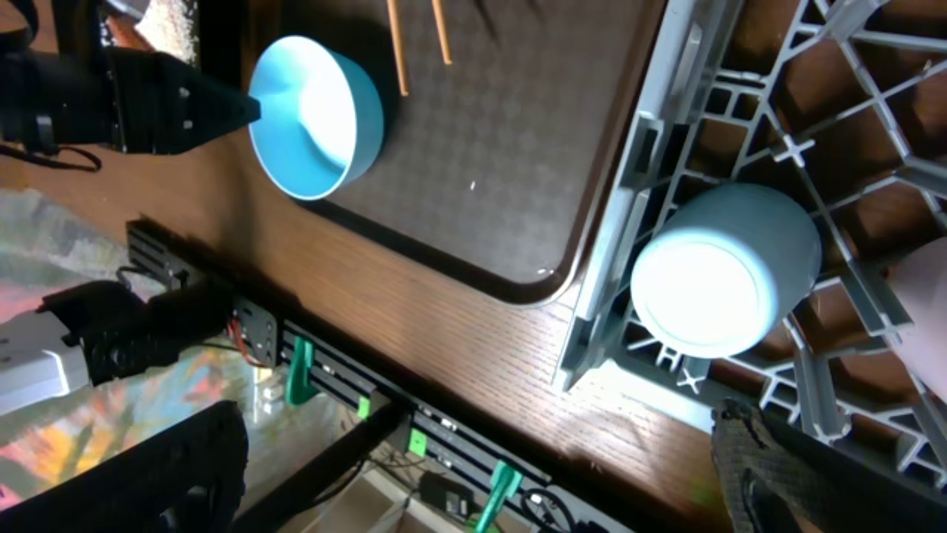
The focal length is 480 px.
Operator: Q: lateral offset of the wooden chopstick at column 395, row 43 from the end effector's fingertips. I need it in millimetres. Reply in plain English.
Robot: The left-right offset of the wooden chopstick at column 395, row 43 with respect to the end effector is 45 mm to the left.
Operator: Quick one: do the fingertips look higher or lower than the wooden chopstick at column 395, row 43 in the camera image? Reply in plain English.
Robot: In the camera image, the fingertips appear lower than the wooden chopstick at column 395, row 43.
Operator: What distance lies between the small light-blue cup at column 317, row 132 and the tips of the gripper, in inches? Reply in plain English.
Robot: The Euclidean distance from the gripper fingertips to the small light-blue cup at column 317, row 132 is 14.9 in.
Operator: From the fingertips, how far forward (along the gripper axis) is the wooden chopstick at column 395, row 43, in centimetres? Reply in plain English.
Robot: For the fingertips to be even with the wooden chopstick at column 395, row 43, the arm must advance 23.8 cm.
